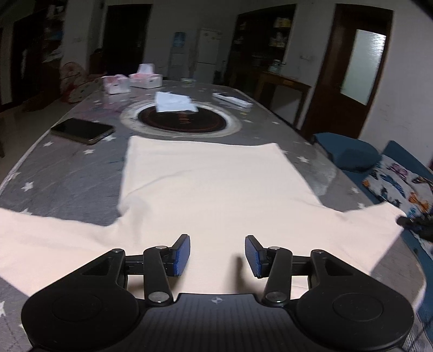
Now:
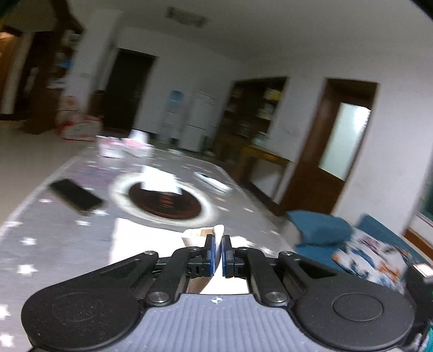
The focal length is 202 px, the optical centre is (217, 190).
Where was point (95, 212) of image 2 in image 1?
[104, 138]
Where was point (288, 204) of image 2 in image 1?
[312, 128]
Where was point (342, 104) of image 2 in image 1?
[358, 30]
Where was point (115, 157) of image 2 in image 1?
[123, 92]
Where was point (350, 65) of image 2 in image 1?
out of view
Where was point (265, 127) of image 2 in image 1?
[280, 55]
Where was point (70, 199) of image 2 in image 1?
[75, 134]
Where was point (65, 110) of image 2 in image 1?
[66, 77]
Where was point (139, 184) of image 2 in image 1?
[152, 108]
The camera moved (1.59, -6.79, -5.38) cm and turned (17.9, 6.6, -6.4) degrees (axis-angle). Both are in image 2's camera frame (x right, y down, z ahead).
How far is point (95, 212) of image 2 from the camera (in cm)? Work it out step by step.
Same point in image 1: (104, 138)
Lens distortion: too large to triangulate
Estimated depth ≈ 37.5 cm
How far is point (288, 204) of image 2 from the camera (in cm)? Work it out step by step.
Same point in image 1: (312, 128)
Lens distortion: too large to triangulate
Estimated depth ≈ 263.9 cm
